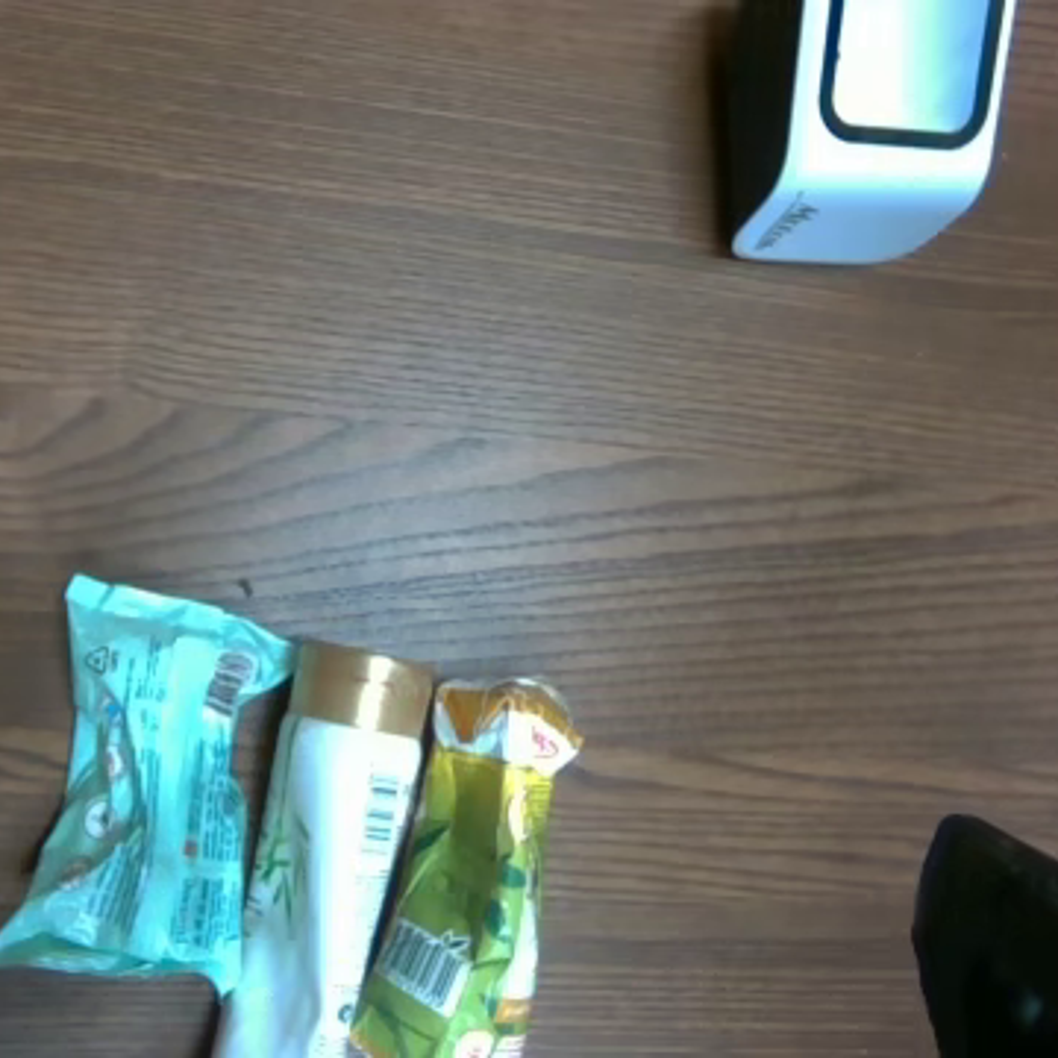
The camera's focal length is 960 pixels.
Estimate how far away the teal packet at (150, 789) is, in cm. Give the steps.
Physical span ~ 12.3 cm
Endpoints: (111, 975), (190, 604)
Apparent span = sqrt((190 - 111)**2 + (975 - 604)**2) = 379 px
Depth = focal length * physical span / apparent span = 960 * 12.3 / 379 = 31.2 cm
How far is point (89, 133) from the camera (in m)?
0.36
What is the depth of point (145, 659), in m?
0.32
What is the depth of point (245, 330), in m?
0.36
